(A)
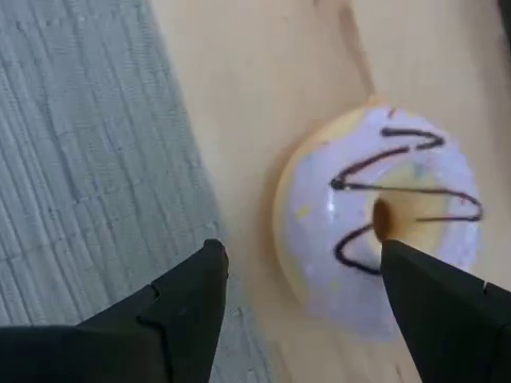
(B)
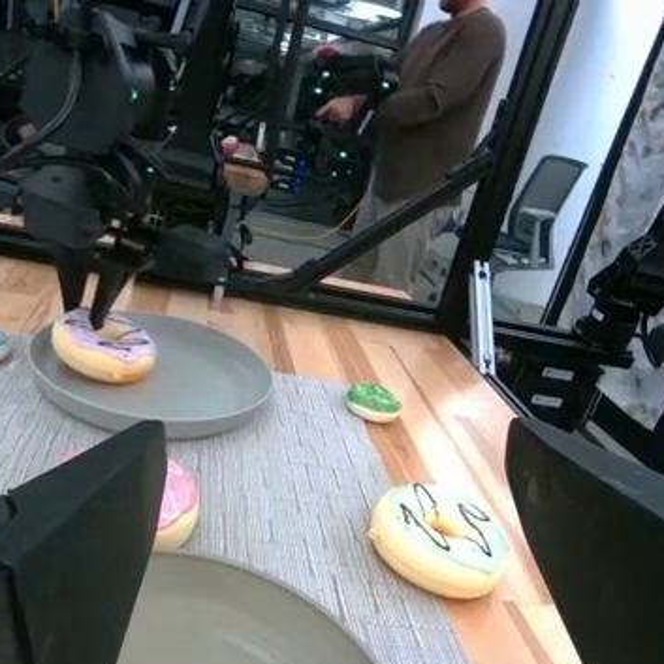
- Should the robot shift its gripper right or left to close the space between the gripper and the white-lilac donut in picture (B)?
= left
